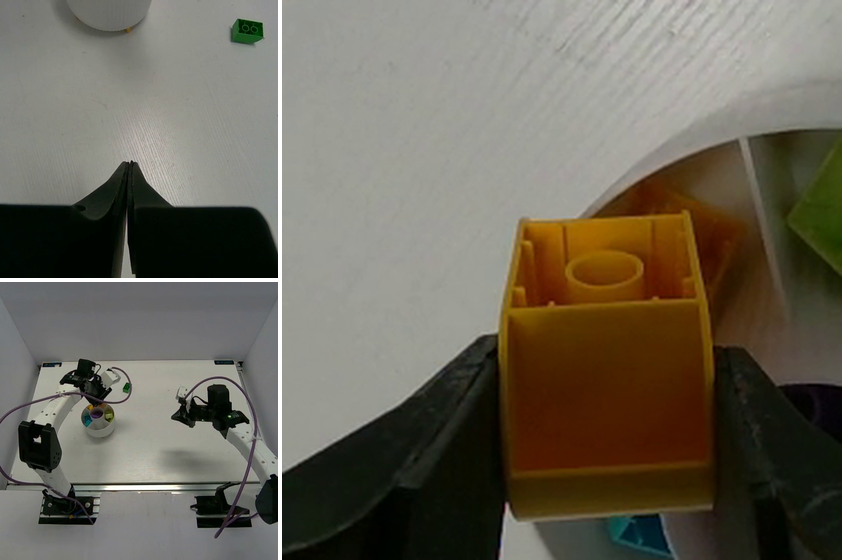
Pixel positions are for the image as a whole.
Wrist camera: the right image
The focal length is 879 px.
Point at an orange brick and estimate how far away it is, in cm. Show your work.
Position in the image: (601, 366)
Opposite edges: (501, 366), (712, 357)
Apparent span = √((712 − 501)² + (366 − 357)²) = 211 px
Actual span ≈ 3.2 cm
Depth = focal length × actual span / apparent span = 879 × 3.2 / 211 = 13.3 cm
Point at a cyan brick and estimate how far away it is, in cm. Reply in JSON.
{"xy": [639, 536], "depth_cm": 23.8}
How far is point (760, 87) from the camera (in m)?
0.265
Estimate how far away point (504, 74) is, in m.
0.280
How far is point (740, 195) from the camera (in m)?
0.197
